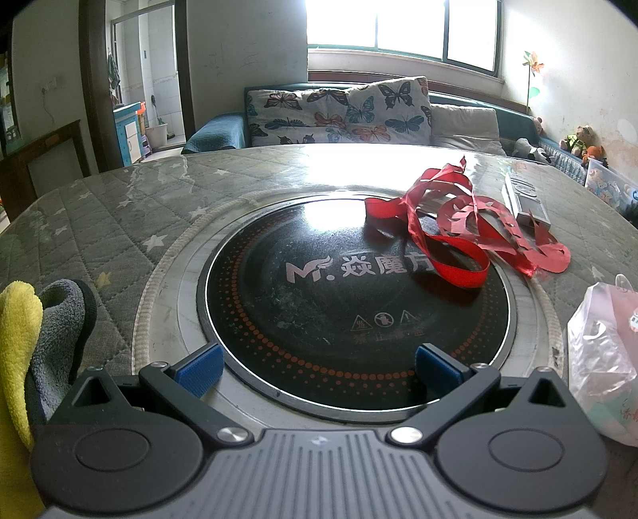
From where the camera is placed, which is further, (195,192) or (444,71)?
(444,71)

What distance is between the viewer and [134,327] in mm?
159

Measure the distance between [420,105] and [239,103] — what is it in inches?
43.35

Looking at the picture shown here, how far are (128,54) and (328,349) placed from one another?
171.63 inches

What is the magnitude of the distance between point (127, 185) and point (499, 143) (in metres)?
2.12

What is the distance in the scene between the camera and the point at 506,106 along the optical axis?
189.8 cm

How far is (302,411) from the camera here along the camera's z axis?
0.415 ft

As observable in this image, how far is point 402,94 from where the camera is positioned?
4.843 ft

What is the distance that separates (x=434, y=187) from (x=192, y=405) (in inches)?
12.12

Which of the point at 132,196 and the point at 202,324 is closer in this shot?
the point at 202,324

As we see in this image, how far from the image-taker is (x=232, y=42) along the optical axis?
4.398ft

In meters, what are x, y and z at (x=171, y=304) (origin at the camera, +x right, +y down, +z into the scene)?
(-0.096, 0.018, 0.177)

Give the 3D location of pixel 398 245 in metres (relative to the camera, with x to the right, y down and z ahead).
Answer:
(0.063, -0.024, 0.231)

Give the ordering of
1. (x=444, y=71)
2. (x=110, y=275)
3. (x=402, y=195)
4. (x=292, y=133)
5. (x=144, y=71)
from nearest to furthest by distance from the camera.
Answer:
(x=110, y=275) < (x=402, y=195) < (x=292, y=133) < (x=444, y=71) < (x=144, y=71)

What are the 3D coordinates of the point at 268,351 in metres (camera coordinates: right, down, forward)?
(-0.026, 0.040, 0.152)

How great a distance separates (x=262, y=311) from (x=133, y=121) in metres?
3.31

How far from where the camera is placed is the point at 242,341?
0.16 metres

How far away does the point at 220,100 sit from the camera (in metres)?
1.55

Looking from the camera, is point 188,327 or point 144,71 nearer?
point 188,327

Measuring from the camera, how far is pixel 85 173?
1.59m

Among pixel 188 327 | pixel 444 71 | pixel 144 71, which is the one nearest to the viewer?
pixel 188 327

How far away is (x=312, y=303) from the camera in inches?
7.12

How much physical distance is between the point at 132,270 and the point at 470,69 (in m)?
3.15
